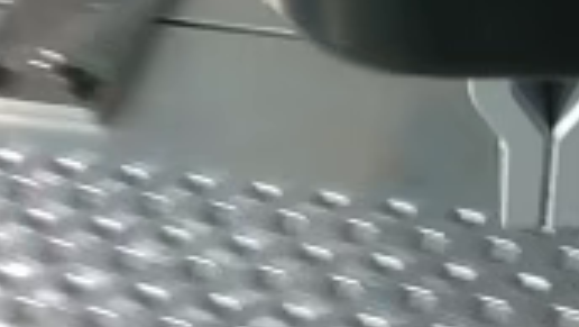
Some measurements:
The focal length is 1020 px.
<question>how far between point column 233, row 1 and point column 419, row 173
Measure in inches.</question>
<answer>4.1in</answer>
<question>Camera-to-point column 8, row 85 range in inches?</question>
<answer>13.5in</answer>
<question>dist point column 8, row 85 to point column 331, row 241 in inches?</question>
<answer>4.8in</answer>
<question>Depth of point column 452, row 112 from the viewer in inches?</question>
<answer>12.4in</answer>
